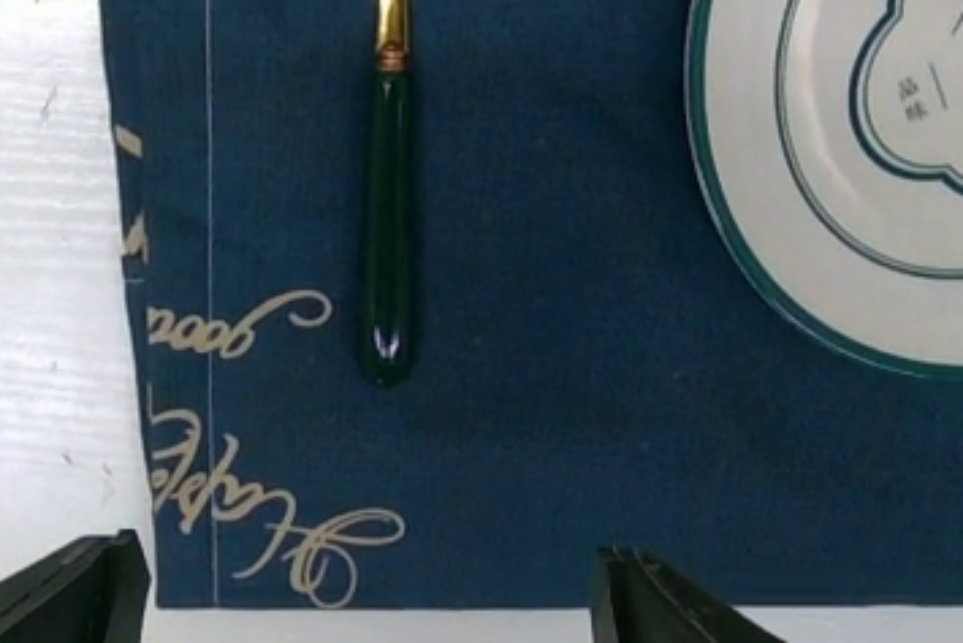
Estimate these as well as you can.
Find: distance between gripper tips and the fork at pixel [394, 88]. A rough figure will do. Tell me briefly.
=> roughly 151 mm
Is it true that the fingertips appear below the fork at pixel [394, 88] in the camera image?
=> yes
